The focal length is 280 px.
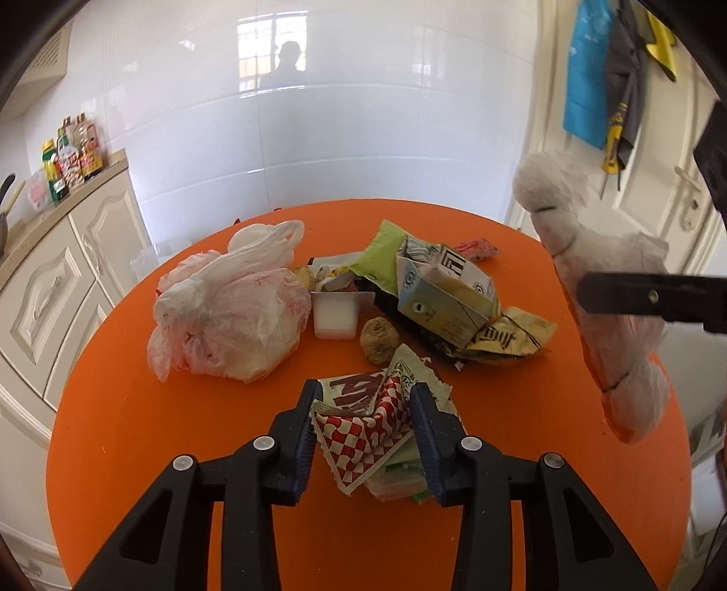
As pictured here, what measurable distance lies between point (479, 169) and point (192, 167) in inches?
42.72

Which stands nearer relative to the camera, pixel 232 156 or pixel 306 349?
pixel 306 349

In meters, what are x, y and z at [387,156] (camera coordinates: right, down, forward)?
(0.093, -0.517, 0.913)

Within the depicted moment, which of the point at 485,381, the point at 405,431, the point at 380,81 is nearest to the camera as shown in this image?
the point at 405,431

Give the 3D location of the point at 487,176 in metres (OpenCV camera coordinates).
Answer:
(0.518, -0.518, 1.009)

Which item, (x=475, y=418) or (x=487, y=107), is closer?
(x=475, y=418)

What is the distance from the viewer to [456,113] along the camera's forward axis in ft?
2.670

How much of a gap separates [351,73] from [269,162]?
1.340ft

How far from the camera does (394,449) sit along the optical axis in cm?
9.3

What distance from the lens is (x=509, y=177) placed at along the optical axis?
1.018m

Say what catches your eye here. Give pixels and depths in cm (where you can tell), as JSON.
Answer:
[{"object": "milk carton", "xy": [443, 297]}, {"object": "yellow wrapper", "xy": [513, 336]}, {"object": "red-checkered wrapper", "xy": [363, 422], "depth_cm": 9.0}, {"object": "orange table", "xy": [136, 432], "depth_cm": 13.0}, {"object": "small white cup", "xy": [336, 313]}, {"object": "knotted plastic bag", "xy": [229, 313]}]

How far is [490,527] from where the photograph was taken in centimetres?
4.2

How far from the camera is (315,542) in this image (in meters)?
0.095

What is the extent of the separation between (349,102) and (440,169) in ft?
1.398

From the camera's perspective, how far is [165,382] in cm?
15.8

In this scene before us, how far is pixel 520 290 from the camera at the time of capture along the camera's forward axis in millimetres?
201

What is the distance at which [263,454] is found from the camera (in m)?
0.068

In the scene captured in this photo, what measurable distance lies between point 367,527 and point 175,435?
0.122m
